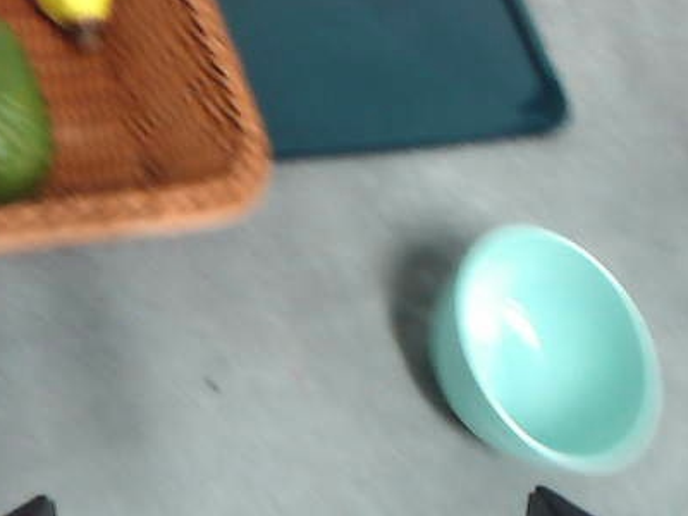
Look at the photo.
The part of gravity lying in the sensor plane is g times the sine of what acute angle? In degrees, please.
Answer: 39 deg
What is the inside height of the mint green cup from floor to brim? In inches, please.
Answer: 2.1 inches
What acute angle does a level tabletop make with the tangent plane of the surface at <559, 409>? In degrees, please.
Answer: 47 deg
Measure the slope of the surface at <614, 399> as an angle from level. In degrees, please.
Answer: 68 deg
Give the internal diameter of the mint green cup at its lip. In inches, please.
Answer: 4.5 inches
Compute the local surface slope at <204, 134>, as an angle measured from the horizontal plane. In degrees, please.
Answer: 67 deg
